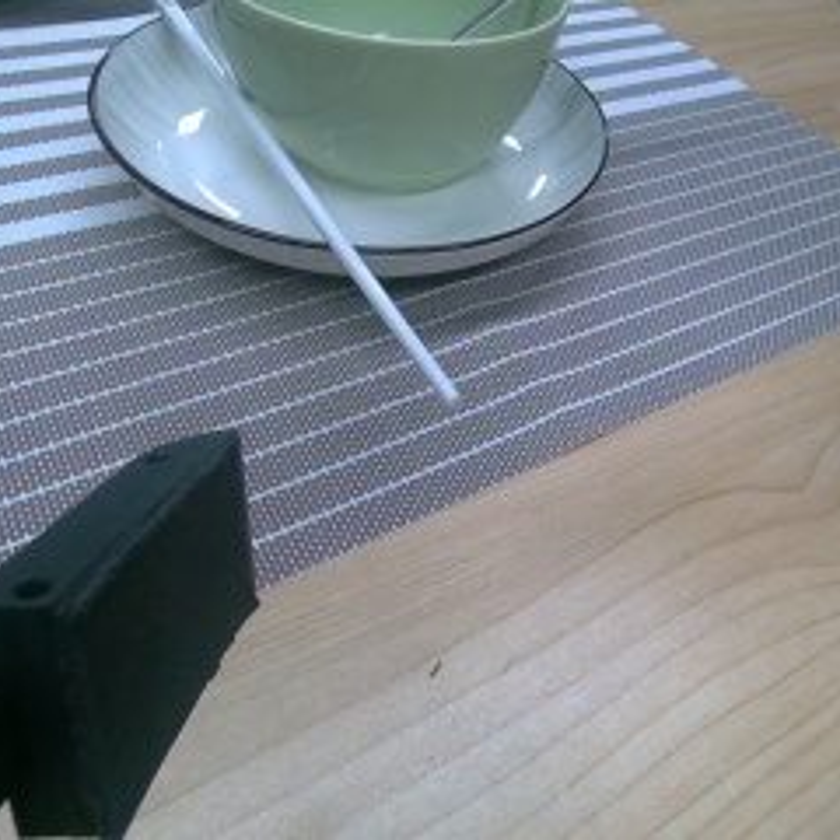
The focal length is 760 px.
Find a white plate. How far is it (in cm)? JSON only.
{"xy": [166, 127], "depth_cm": 27.4}
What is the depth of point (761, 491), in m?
0.221
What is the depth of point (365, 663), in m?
0.173
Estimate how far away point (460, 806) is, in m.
0.156
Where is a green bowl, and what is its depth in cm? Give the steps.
Location: (386, 99)
Edge pixels: (250, 96), (530, 96)
Apparent size = 530 - 250 = 280 px
Physical size ~ 9.0 cm
Depth = focal length * physical size / apparent size = 760 * 9.0 / 280 = 24.4 cm
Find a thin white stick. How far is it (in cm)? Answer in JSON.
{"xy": [218, 71], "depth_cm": 25.5}
